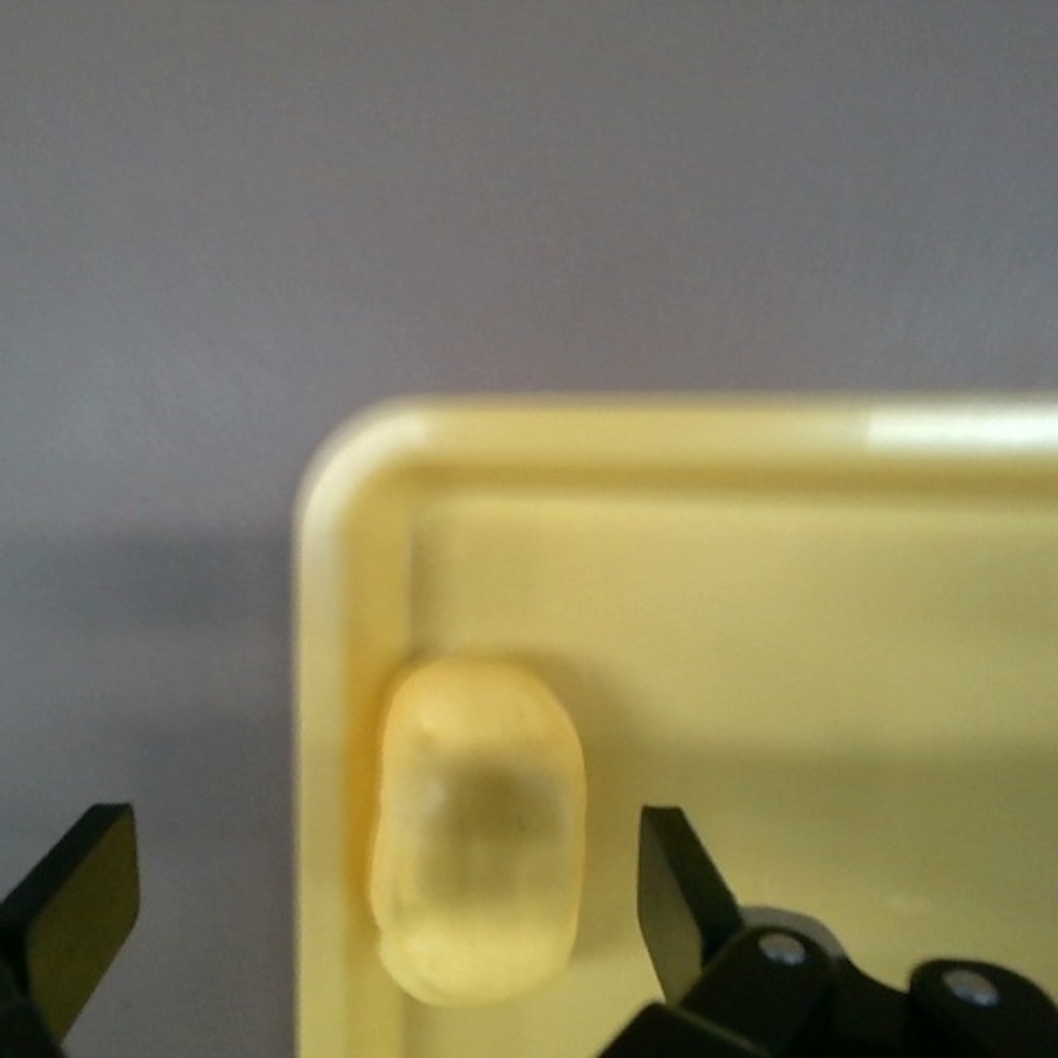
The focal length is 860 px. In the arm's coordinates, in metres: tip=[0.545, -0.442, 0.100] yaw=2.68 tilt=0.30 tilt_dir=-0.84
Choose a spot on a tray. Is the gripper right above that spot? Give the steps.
Tray: pixel (655, 441)
Where the gripper would land: (477, 773)
Offset right in the image ≈ 0.048 m
Offset up in the image ≈ 0.088 m
Image right, in the arm's axes = (cos(yaw), sin(yaw)) = (cos(2.68), sin(2.68)) = (-0.895, 0.445)
Image up, in the arm's axes = (-sin(yaw), cos(yaw)) = (-0.445, -0.895)
Move = offset right × image right + offset up × image up = 0.048 × (-0.895, 0.445) + 0.088 × (-0.445, -0.895) = (-0.082, -0.057) m
Goal = tip + move = (0.545, -0.442) + (-0.082, -0.057) = (0.463, -0.499) m
Distance to move = √((-0.082)² + (-0.057)²) = 0.100 m
Lined up (within 0.02 m)? 0.100 ≥ 0.02, so no
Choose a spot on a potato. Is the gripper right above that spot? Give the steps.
Potato: pixel (474, 856)
Where the gripper would land: (477, 773)
Offset right in the image ≈ -0.002 m
Offset up in the image ≈ -0.023 m
Image right, in the arm's axes = (cos(yaw), sin(yaw)) = (cos(2.68), sin(2.68)) = (-0.895, 0.445)
Image up, in the arm's axes = (-sin(yaw), cos(yaw)) = (-0.445, -0.895)
Move = offset right × image right + offset up × image up = -0.002 × (-0.895, 0.445) + (-0.023) × (-0.445, -0.895) = (0.012, 0.020) m
Goal = tip + move = (0.545, -0.442) + (0.012, 0.020) = (0.557, -0.422) m
Distance to move = √(0.012² + 0.020²) = 0.023 m
Lined up (within 0.02 m)? 0.023 ≥ 0.02, so no
